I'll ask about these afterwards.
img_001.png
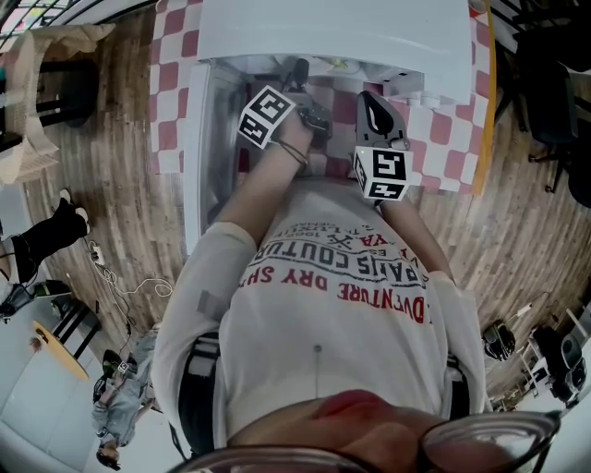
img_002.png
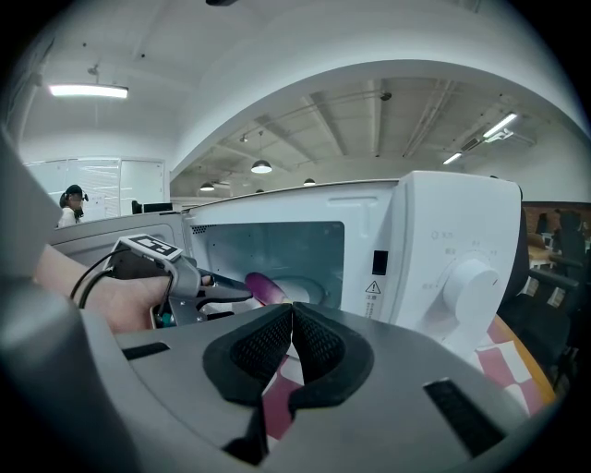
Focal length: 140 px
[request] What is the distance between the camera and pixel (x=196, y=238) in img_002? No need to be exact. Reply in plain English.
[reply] It's roughly 249 millimetres from the lens.
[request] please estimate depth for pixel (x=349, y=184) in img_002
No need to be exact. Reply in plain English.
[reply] Depth: 108 millimetres.
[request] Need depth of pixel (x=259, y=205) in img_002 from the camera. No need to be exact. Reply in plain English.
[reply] Somewhere near 151 millimetres.
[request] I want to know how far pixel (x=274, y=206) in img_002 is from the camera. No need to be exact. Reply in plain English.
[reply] About 144 millimetres from the camera.
